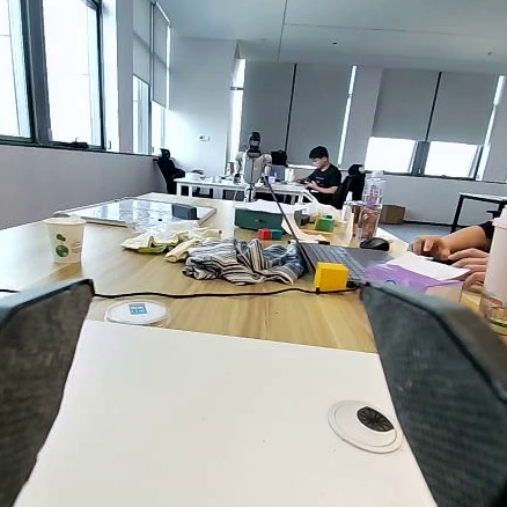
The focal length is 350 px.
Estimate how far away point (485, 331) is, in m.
0.06
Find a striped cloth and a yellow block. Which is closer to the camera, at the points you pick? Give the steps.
Striped cloth: pixel (242, 263), depth: about 71.3 cm
Yellow block: pixel (331, 276), depth: about 64.4 cm
Compare the depths: 64.4 < 71.3
Closer to the camera: yellow block
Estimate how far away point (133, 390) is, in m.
0.32
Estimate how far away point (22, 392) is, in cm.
6.6
